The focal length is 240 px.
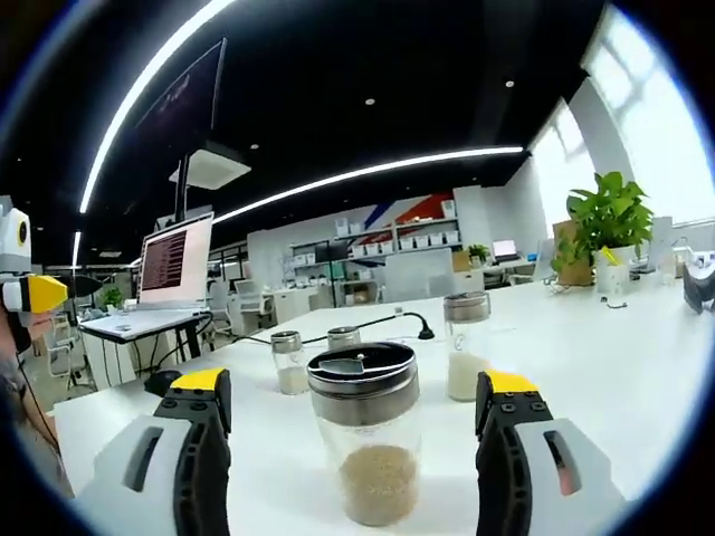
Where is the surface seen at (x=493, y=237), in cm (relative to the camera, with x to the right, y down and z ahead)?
(297.9, -64.5, 443.7)

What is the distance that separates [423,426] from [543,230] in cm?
442.8

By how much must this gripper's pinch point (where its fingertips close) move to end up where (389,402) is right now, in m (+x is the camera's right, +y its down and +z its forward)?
(0.003, 0.003, -0.039)

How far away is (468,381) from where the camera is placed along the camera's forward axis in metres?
0.22

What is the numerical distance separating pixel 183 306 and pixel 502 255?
338.7cm

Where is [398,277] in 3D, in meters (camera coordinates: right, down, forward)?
(0.280, 0.067, 1.517)

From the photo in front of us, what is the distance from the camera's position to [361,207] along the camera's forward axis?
5607 mm

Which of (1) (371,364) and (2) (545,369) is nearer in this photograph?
(1) (371,364)

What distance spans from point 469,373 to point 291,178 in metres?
4.17

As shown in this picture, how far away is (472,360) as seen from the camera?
0.23 m

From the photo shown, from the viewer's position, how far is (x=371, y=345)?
125 millimetres

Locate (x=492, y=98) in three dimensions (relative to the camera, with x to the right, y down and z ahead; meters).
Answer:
(1.748, -2.152, 2.043)

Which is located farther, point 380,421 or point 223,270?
point 223,270

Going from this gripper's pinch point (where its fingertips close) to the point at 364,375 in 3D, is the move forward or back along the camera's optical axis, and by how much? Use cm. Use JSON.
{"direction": "back", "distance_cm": 3.7}

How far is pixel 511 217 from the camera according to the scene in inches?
169.56

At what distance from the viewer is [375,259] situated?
17.804 ft

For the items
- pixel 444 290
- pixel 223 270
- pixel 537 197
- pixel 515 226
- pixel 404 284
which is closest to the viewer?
pixel 444 290

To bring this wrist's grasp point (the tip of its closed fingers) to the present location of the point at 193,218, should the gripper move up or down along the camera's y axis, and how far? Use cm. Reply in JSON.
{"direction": "up", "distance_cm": 19.0}

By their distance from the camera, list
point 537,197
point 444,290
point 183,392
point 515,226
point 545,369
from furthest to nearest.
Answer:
point 515,226
point 537,197
point 444,290
point 545,369
point 183,392

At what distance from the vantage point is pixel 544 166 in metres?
2.62

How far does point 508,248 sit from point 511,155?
2.21 m

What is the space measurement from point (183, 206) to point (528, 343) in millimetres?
939

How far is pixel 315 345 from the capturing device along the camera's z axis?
551 millimetres

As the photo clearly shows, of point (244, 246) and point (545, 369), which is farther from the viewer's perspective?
point (244, 246)

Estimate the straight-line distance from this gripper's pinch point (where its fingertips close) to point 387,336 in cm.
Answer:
45.4

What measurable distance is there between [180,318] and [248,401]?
242mm

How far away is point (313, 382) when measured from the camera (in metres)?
0.10
